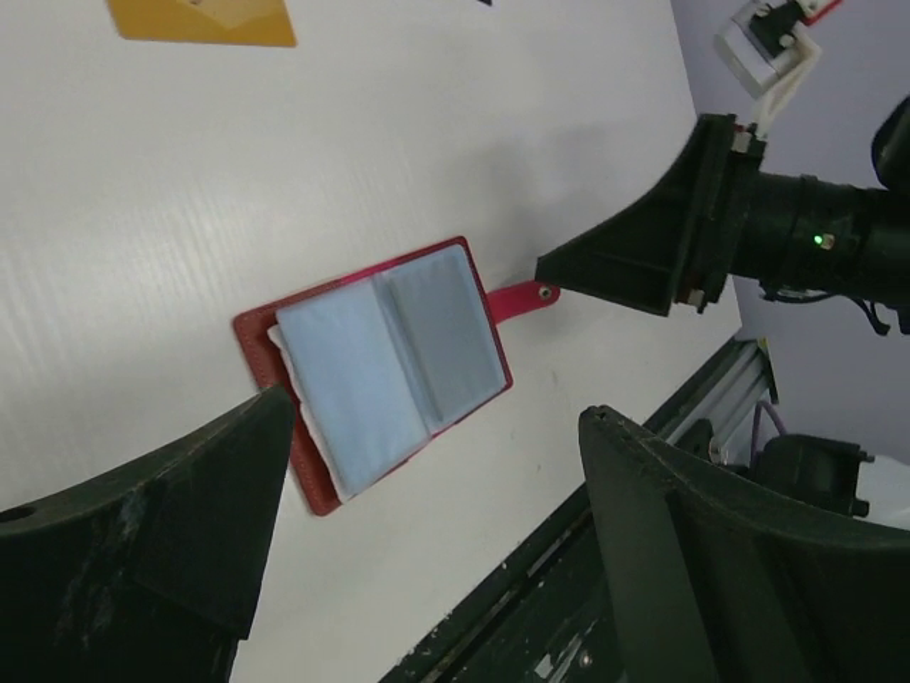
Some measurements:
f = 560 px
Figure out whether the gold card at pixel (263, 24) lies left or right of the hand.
left

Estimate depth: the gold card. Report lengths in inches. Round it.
11

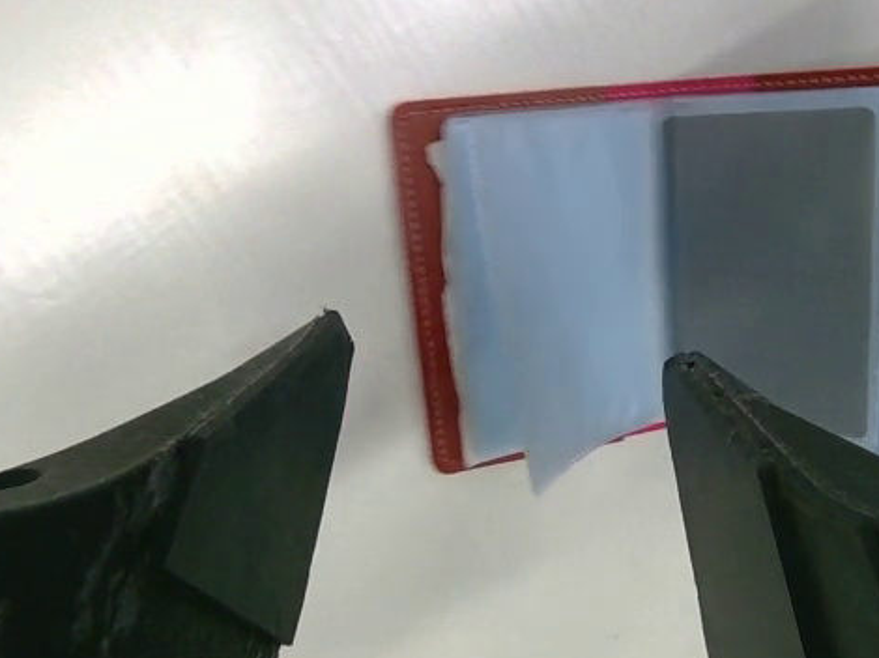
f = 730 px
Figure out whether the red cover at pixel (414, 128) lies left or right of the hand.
left

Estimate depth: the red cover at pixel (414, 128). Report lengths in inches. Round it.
7

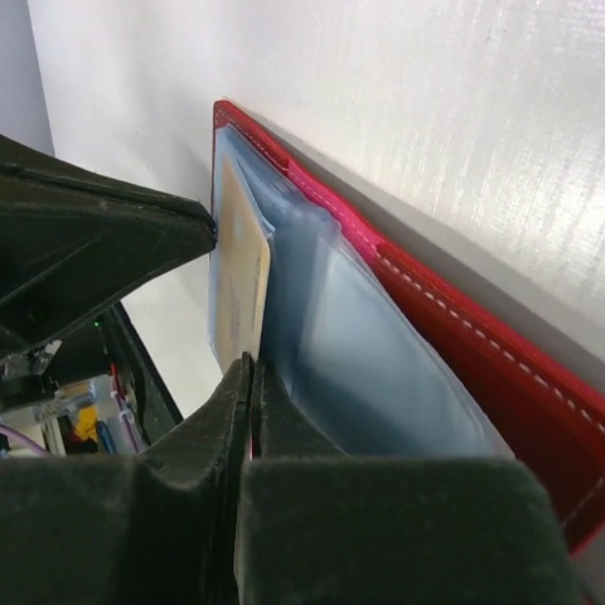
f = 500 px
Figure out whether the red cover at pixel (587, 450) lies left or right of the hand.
right

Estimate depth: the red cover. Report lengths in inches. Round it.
3

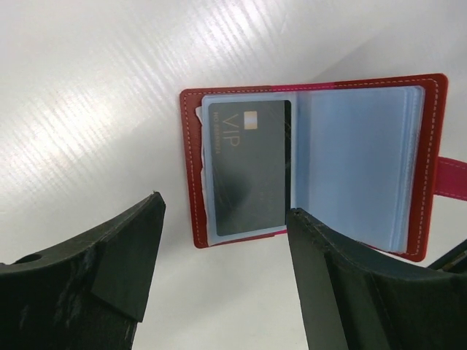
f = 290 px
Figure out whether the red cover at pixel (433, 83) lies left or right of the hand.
right

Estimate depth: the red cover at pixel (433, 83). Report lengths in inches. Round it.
5

